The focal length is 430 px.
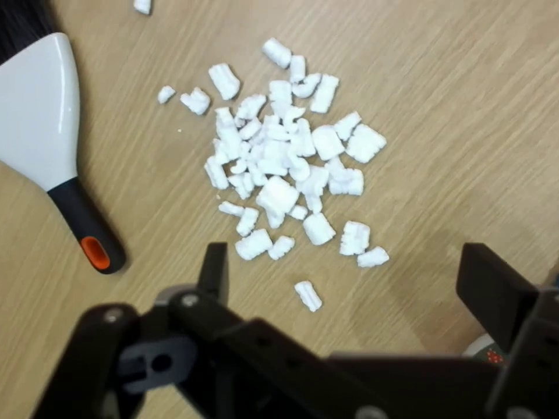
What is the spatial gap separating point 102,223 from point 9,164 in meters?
0.107

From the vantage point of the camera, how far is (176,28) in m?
0.387

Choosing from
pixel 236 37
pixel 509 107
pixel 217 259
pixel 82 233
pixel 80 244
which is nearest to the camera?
pixel 217 259

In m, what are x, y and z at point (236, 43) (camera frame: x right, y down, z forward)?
(-0.038, -0.148, 0.379)

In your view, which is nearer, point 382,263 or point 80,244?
point 382,263

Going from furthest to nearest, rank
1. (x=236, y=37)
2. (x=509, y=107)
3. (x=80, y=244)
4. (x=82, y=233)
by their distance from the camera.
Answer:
1. (x=80, y=244)
2. (x=82, y=233)
3. (x=236, y=37)
4. (x=509, y=107)

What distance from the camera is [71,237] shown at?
455mm

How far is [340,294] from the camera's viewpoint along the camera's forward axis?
40.7 cm

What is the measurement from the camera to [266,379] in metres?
0.081

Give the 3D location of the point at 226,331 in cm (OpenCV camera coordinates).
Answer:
(-1.2, 2.8, 9.5)

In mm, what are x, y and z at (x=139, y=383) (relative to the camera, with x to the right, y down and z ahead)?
(-37, 46, 111)

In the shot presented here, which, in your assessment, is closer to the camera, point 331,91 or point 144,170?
point 331,91

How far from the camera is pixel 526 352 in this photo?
0.294 ft

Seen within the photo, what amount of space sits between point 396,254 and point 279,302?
0.123 meters

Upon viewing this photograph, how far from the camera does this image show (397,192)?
0.379 metres

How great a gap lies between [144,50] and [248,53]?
101 millimetres

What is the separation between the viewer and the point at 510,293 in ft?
0.424

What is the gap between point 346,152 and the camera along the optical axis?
14.91 inches

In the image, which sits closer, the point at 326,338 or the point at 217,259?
the point at 217,259

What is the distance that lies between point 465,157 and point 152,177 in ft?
0.944

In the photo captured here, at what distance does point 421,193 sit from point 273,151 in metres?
0.133

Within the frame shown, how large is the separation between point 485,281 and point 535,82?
27.0cm

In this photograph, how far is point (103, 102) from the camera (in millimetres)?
415
